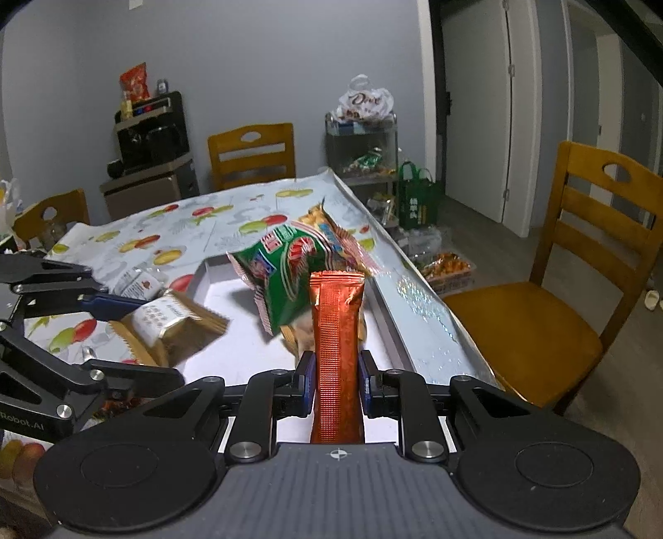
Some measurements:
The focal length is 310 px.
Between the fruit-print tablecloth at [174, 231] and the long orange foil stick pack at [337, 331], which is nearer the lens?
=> the long orange foil stick pack
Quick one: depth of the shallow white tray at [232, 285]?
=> about 37.1 cm
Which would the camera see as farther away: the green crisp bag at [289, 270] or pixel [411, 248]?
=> pixel [411, 248]
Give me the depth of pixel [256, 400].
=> about 7.7 cm
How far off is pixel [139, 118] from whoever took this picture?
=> about 115.2 cm
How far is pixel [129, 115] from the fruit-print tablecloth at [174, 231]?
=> about 118.0 cm
